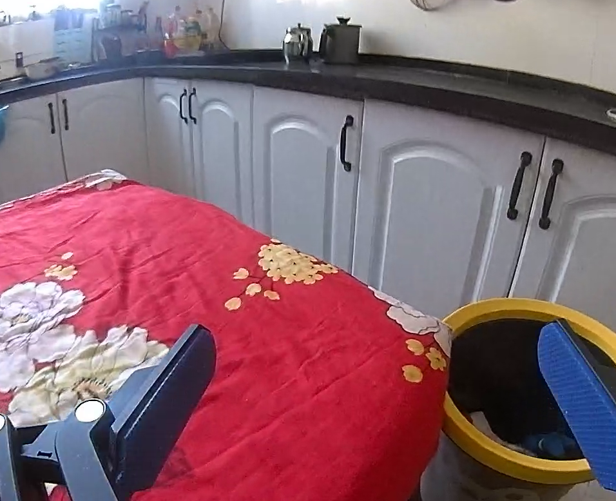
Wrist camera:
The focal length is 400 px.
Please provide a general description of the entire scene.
The photo shows a kitchen with white cabinets, black handles and a dark countertop along the wall. In the foreground is a surface covered with a red floral cloth, beside an open bin with a yellow rim. Metal pots and various bottles stand on the countertop, and the two jaws of a gripper are visible at the lower edge.

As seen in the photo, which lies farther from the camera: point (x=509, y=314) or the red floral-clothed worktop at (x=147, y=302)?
Probably point (x=509, y=314).

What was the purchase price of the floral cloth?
The photo cannot show that.

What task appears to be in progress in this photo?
A gripper appears to be positioned near an open bin, possibly to dispose of something, although it is not visibly holding anything.

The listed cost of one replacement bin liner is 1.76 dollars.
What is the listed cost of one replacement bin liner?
The listed cost of one replacement bin liner is 1.76 dollars.

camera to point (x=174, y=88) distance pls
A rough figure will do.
55 inches from the camera.

